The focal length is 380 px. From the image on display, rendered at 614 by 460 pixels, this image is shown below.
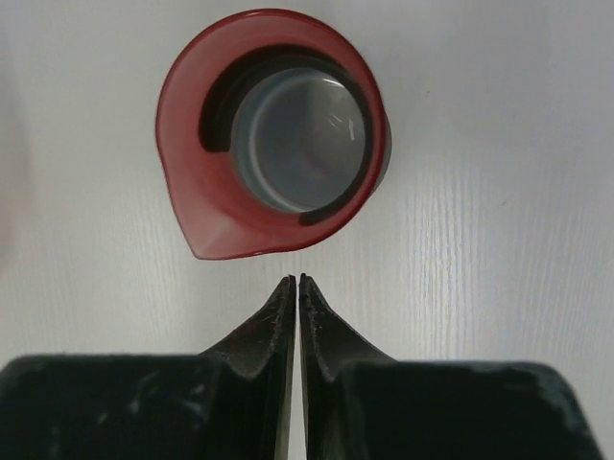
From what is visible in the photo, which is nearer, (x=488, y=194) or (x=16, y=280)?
(x=488, y=194)

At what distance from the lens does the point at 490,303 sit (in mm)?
243

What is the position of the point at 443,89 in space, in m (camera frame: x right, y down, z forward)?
(0.081, -0.085, 0.222)

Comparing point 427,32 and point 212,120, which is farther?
point 427,32

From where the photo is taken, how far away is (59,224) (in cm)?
27.9

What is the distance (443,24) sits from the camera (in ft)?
0.705

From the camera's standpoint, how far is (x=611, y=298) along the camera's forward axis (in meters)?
0.231

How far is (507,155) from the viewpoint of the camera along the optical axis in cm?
22.4

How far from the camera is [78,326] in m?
0.294

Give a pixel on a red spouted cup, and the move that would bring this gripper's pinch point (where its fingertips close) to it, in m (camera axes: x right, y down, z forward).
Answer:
[273, 134], offset (-0.017, -0.083, 0.091)

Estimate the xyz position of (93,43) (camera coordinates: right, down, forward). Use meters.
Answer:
(-0.143, -0.127, 0.248)

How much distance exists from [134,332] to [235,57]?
0.238m

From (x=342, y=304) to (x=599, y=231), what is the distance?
0.164 meters

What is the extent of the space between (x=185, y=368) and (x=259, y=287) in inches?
9.24

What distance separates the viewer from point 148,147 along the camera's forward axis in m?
0.257

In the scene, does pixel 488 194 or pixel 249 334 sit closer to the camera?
pixel 249 334

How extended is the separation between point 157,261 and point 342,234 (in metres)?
0.135

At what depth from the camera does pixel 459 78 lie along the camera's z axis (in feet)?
0.720
